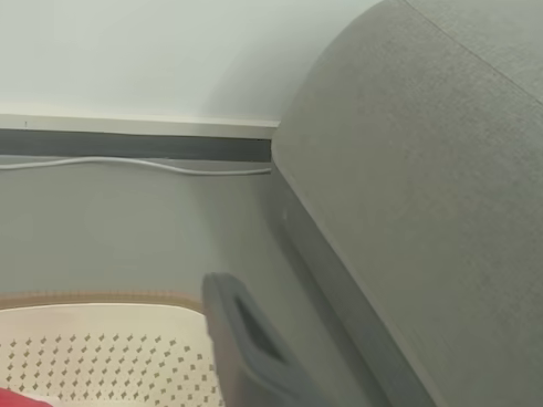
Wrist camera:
Looking through the camera, the point at (x=28, y=393) is about 42.6 cm away.
The depth at the point at (x=273, y=163) is 73.2 cm.
Taking depth into account, the point at (x=478, y=353) and the point at (x=168, y=145) are 50.7 cm apart.
Relative to the camera, the point at (x=369, y=134) sits at a depth of 59.7 cm.
The camera sees the point at (x=298, y=219) at a depth of 70.6 cm.
Measured in 3D, the distance from the point at (x=539, y=248) to the point at (x=369, y=134) is 19.8 cm.
From the point at (x=28, y=393) to the point at (x=298, y=219) it is 39.4 cm.
Along the camera's viewing axis, the point at (x=539, y=248) is 45.5 cm out.
